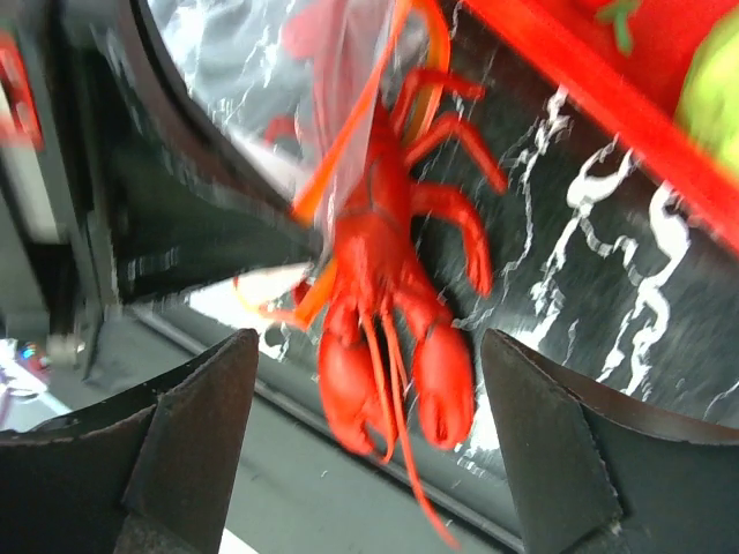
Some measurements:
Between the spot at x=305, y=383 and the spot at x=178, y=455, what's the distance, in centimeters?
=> Close to 23.8 cm.
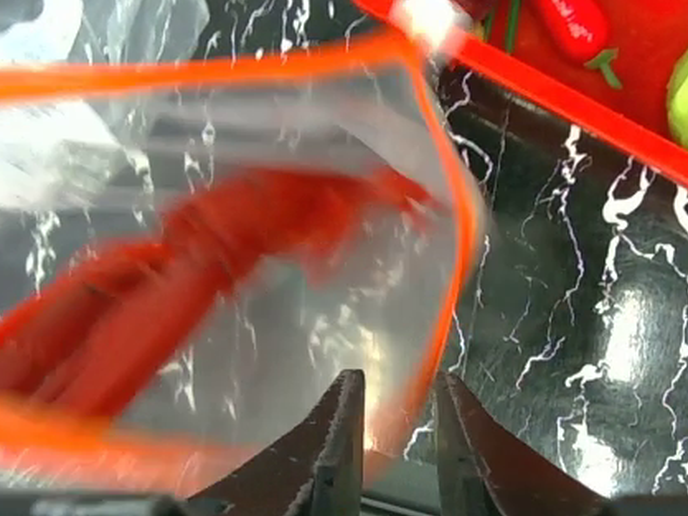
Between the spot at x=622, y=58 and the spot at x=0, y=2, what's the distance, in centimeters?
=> Close to 46.3 cm.
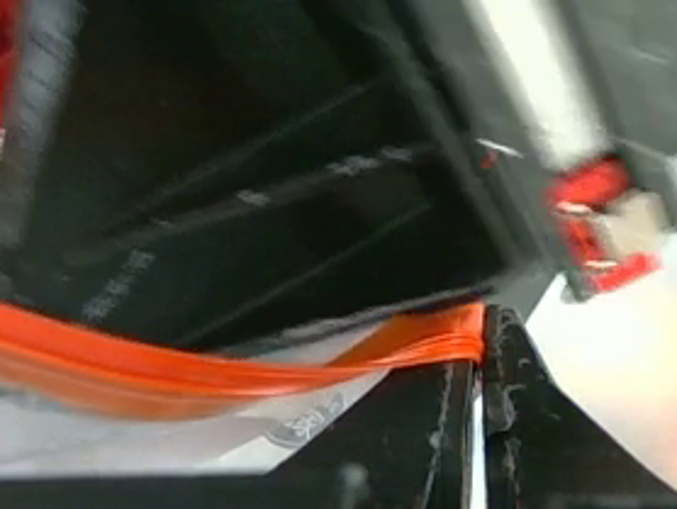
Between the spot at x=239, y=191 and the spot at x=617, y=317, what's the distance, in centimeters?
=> Close to 40.8 cm.
